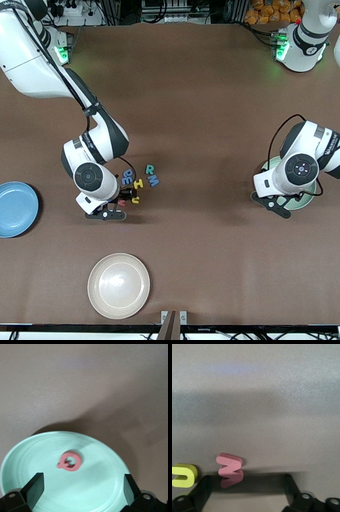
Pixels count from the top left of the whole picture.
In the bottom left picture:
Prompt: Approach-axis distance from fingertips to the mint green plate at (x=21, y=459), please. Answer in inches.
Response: 1.8

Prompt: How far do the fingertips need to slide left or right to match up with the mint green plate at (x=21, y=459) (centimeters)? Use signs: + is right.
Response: -9.9

